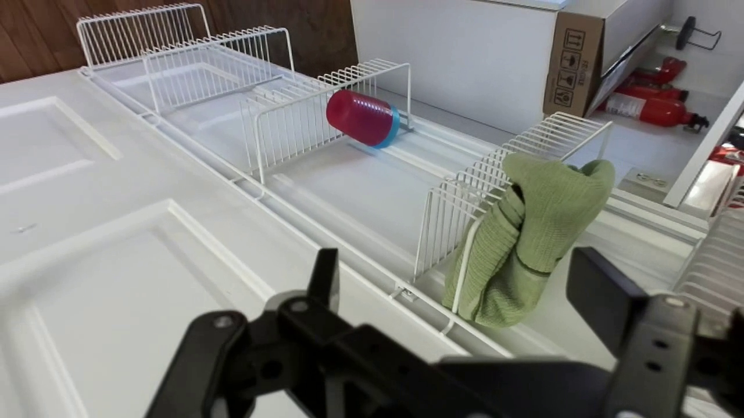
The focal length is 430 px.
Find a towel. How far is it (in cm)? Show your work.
Pixel: (548, 206)
Edges: (484, 214), (565, 253)
Size in pixels = sqrt((565 - 484)^2 + (253 - 214)^2) = 90 px
Physical size: about 6.4 cm
Depth = focal length * physical size / size in pixels = 430 * 6.4 / 90 = 30.6 cm
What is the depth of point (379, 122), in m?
0.643
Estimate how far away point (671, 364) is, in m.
0.085
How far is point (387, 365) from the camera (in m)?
0.086
